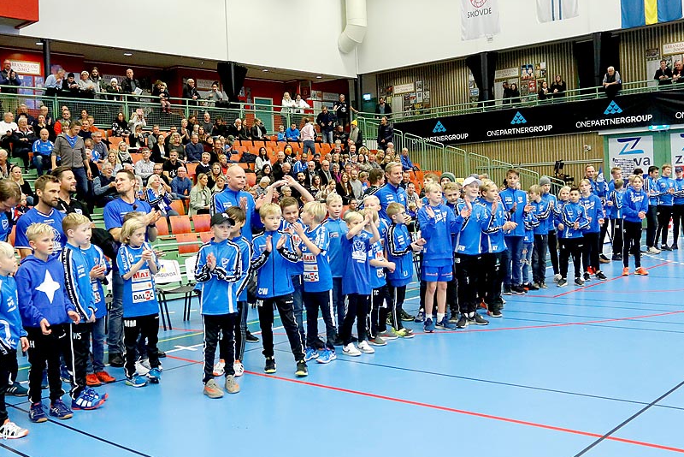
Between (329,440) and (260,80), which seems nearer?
(329,440)

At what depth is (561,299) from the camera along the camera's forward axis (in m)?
10.7

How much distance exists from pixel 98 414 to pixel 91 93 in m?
14.4

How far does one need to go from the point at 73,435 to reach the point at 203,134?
45.5ft

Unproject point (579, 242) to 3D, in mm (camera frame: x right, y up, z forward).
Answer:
(4356, -255, 12529)

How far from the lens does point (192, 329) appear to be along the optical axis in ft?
31.8

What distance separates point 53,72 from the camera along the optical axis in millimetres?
22320

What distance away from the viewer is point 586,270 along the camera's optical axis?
43.8ft

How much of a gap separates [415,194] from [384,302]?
1.61m

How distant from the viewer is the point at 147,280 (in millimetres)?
6840

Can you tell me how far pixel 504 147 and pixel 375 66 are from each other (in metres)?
7.26

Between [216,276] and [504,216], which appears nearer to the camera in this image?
[216,276]

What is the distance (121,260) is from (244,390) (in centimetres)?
176

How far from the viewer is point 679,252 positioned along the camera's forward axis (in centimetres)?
1694

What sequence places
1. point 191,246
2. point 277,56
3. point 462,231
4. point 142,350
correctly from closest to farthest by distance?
point 142,350, point 462,231, point 191,246, point 277,56

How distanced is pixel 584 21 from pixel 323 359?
2244 cm

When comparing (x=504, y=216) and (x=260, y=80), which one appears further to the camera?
(x=260, y=80)

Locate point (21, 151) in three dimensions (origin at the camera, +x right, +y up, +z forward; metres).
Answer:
(-6.69, 1.61, 14.58)

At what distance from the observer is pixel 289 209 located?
7017mm

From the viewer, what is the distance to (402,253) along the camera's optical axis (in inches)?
330

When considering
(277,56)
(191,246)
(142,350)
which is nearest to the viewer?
(142,350)

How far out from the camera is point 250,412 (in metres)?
5.63

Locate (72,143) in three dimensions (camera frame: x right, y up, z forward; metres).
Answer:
(-5.30, 1.68, 13.68)
